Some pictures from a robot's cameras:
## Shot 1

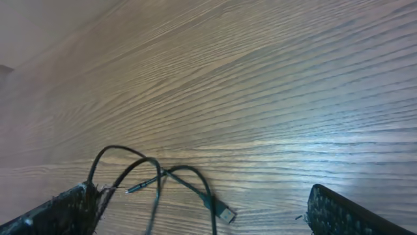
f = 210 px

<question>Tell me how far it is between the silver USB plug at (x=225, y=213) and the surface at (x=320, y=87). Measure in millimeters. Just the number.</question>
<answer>173</answer>
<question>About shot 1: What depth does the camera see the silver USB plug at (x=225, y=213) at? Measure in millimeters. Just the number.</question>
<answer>240</answer>
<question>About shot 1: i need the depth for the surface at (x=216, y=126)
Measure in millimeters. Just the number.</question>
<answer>277</answer>
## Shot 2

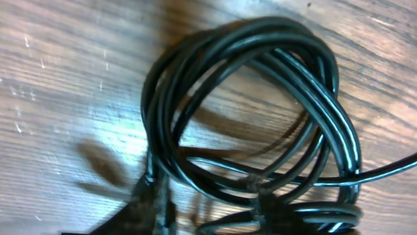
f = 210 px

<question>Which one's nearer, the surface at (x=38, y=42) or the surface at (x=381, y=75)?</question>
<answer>surface at (x=38, y=42)</answer>
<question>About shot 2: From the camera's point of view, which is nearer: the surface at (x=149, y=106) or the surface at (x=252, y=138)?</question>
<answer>surface at (x=149, y=106)</answer>
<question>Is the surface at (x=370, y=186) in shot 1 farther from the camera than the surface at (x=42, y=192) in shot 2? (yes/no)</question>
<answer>Yes</answer>
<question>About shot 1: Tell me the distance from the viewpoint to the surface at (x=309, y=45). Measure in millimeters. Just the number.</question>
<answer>241</answer>
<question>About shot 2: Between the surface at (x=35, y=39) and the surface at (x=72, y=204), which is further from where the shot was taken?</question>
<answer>surface at (x=72, y=204)</answer>
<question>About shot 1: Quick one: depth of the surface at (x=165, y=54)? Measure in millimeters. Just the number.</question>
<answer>368</answer>
